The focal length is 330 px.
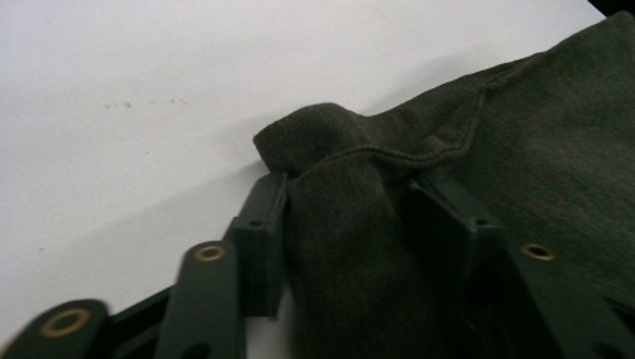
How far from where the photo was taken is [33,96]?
105 millimetres

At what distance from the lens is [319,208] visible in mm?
88

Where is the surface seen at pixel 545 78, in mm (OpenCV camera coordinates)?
(90, -39, 125)

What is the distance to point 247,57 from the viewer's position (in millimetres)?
143

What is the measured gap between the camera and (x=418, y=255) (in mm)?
85

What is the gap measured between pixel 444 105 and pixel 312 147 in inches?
2.22

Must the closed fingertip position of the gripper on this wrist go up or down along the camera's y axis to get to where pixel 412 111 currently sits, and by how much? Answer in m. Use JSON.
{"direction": "up", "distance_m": 0.032}

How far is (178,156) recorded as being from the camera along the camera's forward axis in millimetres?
111

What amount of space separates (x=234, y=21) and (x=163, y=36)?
3.4 centimetres

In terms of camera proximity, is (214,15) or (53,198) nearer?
(53,198)

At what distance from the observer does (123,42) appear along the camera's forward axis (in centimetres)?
12.6

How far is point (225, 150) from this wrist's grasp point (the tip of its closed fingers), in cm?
4.7

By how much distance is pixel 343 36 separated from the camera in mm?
171

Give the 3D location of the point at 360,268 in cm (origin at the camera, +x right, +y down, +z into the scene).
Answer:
(1.1, 2.3, 8.3)

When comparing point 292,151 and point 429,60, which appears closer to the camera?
point 292,151

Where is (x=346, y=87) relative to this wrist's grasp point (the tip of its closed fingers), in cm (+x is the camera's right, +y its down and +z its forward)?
(0.4, -5.0, 4.1)

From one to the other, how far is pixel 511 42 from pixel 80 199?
27.0 centimetres

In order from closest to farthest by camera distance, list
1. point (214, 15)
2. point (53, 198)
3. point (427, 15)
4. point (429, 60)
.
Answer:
point (53, 198)
point (214, 15)
point (429, 60)
point (427, 15)

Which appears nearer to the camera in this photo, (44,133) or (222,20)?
(44,133)

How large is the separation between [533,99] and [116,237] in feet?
0.499

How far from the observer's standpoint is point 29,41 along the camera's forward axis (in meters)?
0.114

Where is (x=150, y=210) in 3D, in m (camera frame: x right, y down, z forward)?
(-0.051, 0.010, 0.100)

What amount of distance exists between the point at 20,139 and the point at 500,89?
0.534 feet

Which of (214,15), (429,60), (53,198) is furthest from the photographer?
(429,60)

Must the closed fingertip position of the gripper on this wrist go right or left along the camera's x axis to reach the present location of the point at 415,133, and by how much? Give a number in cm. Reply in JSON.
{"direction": "right", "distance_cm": 2.5}

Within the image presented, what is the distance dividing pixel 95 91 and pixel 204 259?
8.7cm

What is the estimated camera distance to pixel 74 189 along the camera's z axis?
96 millimetres
